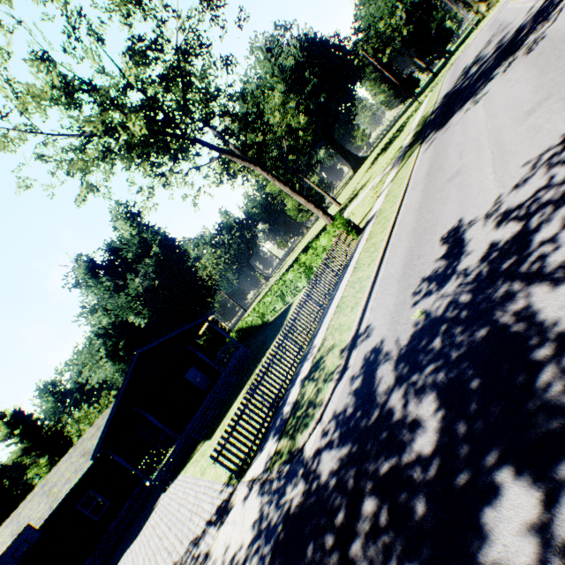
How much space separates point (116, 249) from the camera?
121 ft

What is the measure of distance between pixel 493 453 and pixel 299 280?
60.1 ft

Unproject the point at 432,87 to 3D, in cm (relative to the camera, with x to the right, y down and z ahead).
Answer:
(2478, -3224, 4678)

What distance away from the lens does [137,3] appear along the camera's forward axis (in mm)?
14133

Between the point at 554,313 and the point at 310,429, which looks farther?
the point at 310,429

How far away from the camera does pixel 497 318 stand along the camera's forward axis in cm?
454

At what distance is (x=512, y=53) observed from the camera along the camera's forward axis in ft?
51.2

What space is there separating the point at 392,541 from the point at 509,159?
919cm

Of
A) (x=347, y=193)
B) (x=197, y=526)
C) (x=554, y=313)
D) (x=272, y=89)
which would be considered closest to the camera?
(x=554, y=313)

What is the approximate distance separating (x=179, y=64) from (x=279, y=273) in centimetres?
5511

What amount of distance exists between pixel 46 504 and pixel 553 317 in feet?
86.8

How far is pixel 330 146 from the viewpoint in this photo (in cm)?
7338

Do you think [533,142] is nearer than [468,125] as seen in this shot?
Yes

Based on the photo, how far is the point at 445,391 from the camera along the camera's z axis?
4441 millimetres

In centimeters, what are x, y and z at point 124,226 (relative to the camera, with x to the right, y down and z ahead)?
(-1919, -679, 3422)

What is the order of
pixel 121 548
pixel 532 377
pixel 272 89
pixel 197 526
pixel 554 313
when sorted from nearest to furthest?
pixel 532 377
pixel 554 313
pixel 197 526
pixel 121 548
pixel 272 89

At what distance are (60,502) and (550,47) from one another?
1292 inches

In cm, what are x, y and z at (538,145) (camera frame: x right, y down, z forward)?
(629, -338, 695)

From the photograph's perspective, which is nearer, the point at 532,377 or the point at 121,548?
the point at 532,377

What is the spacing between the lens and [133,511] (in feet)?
68.6

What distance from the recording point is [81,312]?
39094 mm

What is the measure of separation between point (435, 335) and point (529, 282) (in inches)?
68.3

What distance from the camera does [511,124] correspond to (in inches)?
363
